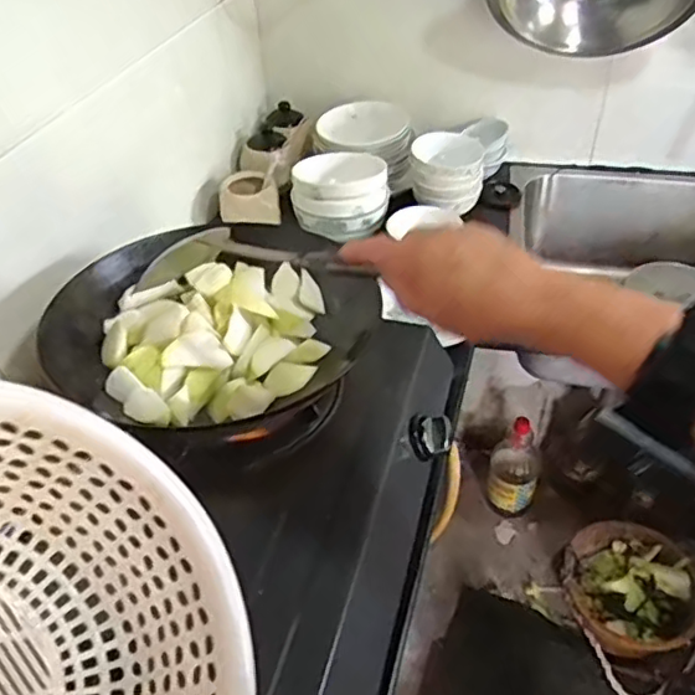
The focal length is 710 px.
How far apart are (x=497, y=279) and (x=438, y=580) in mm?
1369

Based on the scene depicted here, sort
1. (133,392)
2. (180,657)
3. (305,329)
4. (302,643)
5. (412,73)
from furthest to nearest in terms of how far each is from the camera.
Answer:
(412,73)
(305,329)
(133,392)
(302,643)
(180,657)

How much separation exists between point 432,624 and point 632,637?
419 millimetres

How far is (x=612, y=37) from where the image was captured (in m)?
0.977

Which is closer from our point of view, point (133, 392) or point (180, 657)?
point (180, 657)

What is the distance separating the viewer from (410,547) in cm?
67.3

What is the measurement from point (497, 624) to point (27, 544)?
1.253 m

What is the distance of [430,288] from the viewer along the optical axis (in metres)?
0.433

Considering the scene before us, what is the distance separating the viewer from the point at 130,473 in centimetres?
34.8

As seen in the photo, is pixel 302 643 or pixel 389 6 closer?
pixel 302 643

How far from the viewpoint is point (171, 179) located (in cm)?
121.5

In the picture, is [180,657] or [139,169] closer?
[180,657]

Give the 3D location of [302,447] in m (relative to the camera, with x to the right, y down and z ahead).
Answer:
(-0.044, 0.098, 0.702)

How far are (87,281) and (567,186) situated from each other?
93.7cm

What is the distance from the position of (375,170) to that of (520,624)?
39.02 inches

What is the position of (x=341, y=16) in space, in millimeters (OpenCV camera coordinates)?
(-9, -563, 1185)

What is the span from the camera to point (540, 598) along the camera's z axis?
1.583 metres

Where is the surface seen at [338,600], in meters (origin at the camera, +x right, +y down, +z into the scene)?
(-0.008, 0.216, 0.614)

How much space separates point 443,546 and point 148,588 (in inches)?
56.91

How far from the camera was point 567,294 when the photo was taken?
15.35 inches

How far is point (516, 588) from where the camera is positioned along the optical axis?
1.620 metres

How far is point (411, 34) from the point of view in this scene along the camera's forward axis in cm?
118.1

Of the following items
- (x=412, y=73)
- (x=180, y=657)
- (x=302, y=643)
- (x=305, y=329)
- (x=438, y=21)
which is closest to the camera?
(x=180, y=657)
